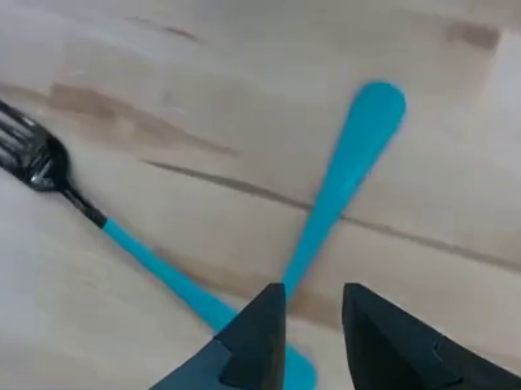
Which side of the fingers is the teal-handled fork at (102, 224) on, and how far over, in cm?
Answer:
Something like 8.9 cm left.
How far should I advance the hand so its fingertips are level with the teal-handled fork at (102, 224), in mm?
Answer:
That'd be 81 mm.
